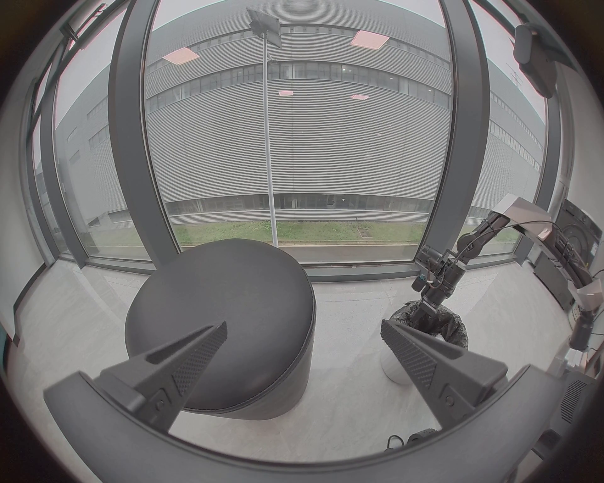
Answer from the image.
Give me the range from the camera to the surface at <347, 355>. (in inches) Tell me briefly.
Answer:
It's about 20.2 inches away.
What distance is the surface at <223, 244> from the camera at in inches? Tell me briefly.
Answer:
I'd estimate 12.6 inches.
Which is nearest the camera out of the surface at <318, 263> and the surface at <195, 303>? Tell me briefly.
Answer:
It's the surface at <195, 303>.
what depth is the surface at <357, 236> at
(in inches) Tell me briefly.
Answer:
About 31.6 inches from the camera.
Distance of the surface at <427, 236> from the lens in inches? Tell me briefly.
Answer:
Roughly 30.1 inches from the viewpoint.
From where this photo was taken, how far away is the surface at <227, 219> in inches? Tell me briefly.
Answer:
It's about 29.0 inches away.
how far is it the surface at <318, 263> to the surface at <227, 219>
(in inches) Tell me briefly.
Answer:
That's roughly 20.2 inches.
